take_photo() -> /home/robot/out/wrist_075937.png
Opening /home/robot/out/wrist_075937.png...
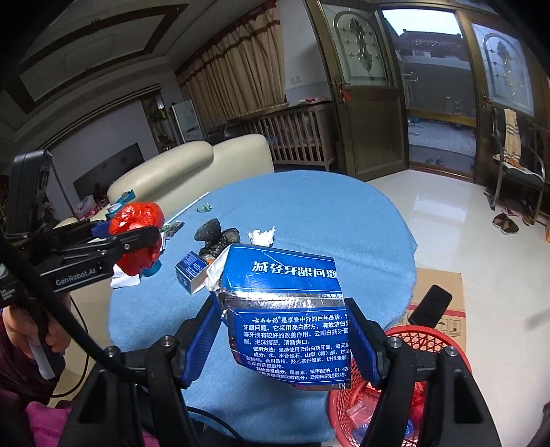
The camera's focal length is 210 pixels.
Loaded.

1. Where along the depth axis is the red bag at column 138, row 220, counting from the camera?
The red bag at column 138, row 220 is at a depth of 6.7 inches.
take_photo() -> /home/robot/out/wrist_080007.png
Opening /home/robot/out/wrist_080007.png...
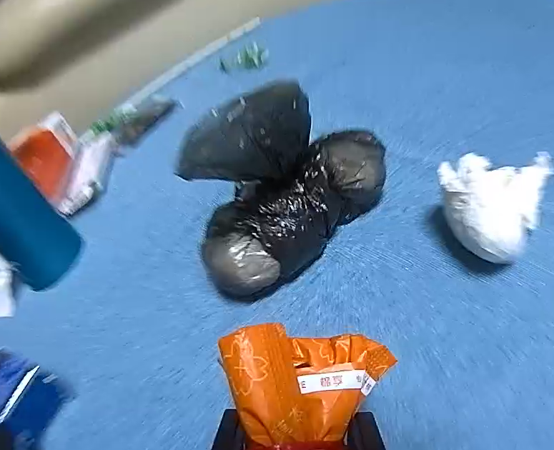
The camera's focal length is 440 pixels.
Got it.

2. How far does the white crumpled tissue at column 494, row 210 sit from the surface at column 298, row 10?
Straight-line distance, the surface at column 298, row 10 to the white crumpled tissue at column 494, row 210: 23.9 inches.
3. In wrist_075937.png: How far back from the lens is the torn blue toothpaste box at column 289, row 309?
The image puts the torn blue toothpaste box at column 289, row 309 at a depth of 4.0 inches.
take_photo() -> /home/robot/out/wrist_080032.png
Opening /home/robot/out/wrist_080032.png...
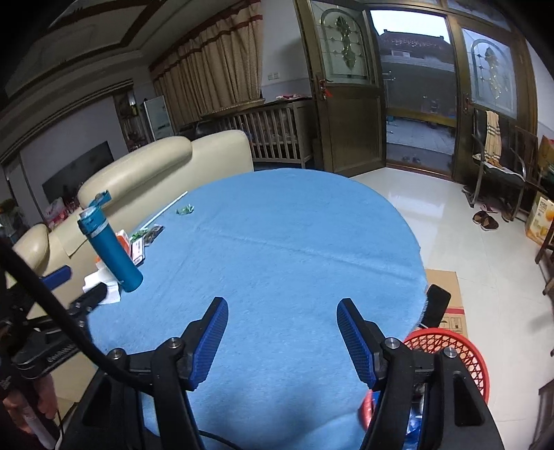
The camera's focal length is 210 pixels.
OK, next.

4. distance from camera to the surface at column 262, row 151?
Relative to the camera, the surface at column 262, row 151 sits at a depth of 91.7 inches.
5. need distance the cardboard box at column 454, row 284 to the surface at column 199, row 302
The real-world distance between the cardboard box at column 454, row 284 and the surface at column 199, row 302 is approximately 26.3 inches.
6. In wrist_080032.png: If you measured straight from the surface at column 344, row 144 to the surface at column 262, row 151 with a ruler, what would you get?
The straight-line distance between the surface at column 344, row 144 and the surface at column 262, row 151 is 37.8 inches.
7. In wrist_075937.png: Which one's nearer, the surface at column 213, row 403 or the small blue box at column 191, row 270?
Of the surface at column 213, row 403 and the small blue box at column 191, row 270, the camera is closer to the surface at column 213, row 403.
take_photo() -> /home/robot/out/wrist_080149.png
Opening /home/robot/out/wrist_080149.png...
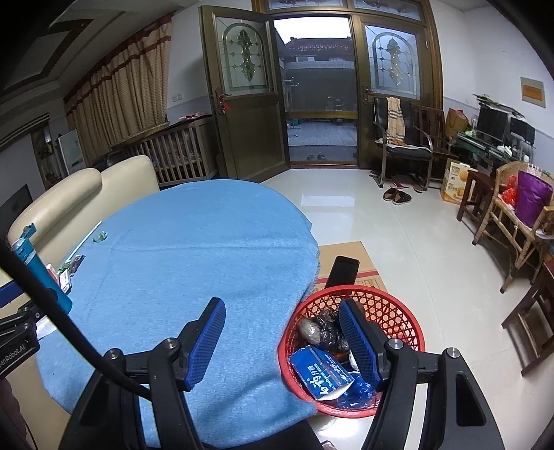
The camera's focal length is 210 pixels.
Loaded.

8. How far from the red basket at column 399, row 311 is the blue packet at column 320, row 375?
A string stretched from the blue packet at column 320, row 375 to the red basket at column 399, row 311 would measure 7.3 inches.
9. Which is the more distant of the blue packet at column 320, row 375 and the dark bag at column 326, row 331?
Comparing the blue packet at column 320, row 375 with the dark bag at column 326, row 331, the object at greater depth is the dark bag.
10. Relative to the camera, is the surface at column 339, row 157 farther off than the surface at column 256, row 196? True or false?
true
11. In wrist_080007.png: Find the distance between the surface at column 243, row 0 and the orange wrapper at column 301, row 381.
Measured point to point, the surface at column 243, row 0 and the orange wrapper at column 301, row 381 are 26.6 inches apart.
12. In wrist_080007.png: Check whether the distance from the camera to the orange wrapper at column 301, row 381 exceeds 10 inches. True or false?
false
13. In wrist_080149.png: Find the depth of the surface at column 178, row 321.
The depth of the surface at column 178, row 321 is 11.6 inches.
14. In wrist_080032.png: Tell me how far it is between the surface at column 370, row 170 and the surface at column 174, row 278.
The actual distance between the surface at column 370, row 170 and the surface at column 174, row 278 is close to 92.8 inches.
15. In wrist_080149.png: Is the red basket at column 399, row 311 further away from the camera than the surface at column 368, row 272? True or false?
false
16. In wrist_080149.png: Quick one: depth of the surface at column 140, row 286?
The range from the camera to the surface at column 140, row 286 is 14.3 inches.
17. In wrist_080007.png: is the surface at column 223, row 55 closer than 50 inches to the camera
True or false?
true
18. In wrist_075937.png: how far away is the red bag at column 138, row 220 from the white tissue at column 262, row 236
The 3D distance between the white tissue at column 262, row 236 and the red bag at column 138, row 220 comes to 12.0 inches.
